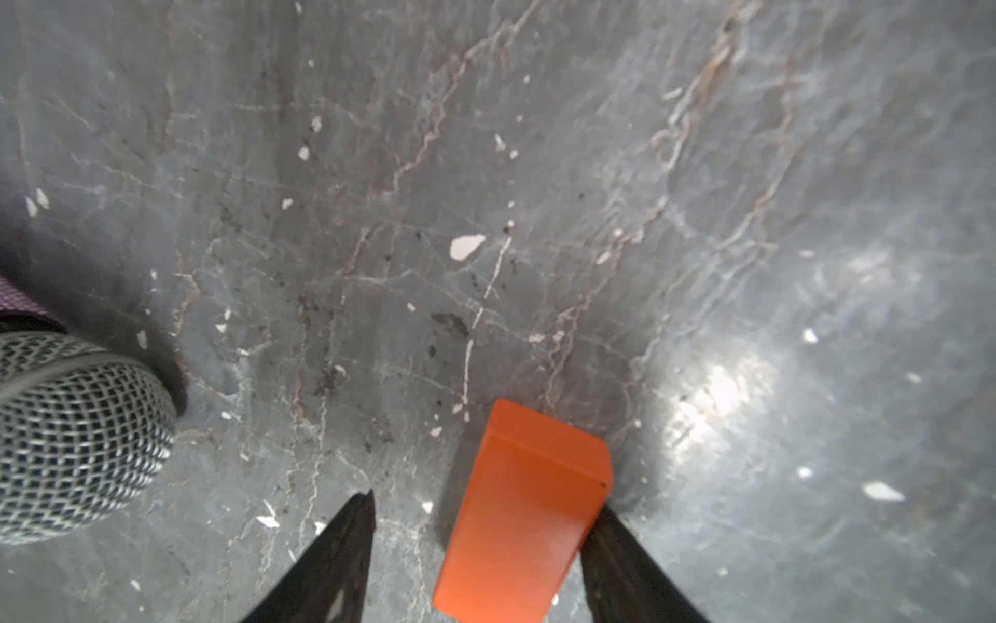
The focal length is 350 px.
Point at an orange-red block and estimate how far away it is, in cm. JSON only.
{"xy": [541, 478], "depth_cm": 7.9}
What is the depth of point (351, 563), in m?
0.074
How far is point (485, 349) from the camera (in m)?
0.090
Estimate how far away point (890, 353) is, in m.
0.068
